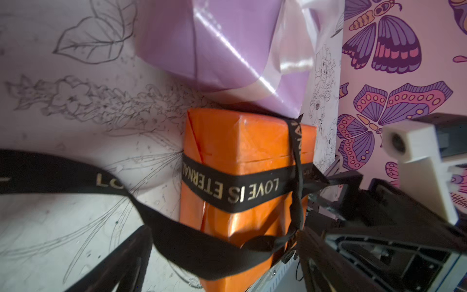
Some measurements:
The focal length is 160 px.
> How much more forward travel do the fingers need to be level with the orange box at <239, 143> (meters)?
0.03m
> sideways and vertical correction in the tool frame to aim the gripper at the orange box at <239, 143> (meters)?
0.01m to the right, 0.04m up
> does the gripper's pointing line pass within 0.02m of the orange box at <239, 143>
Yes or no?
no
